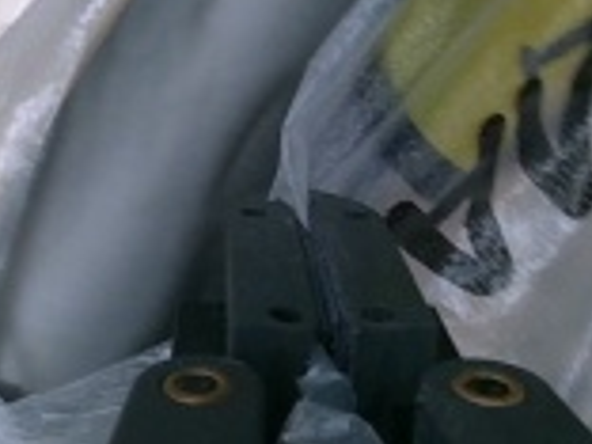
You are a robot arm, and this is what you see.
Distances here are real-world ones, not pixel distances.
| range point x=180, y=400 to point x=377, y=324 | 24 millimeters |
| point x=377, y=324/point x=225, y=13 farther from lens | point x=225, y=13 |
| depth to point x=180, y=400 | 74 millimeters |
| point x=206, y=396 observed depth | 74 millimeters |
| est. distance point x=263, y=335 to point x=225, y=13 | 101 millimeters |
| depth to point x=324, y=335 | 94 millimeters |
| point x=370, y=301 distance from lens | 91 millimeters |
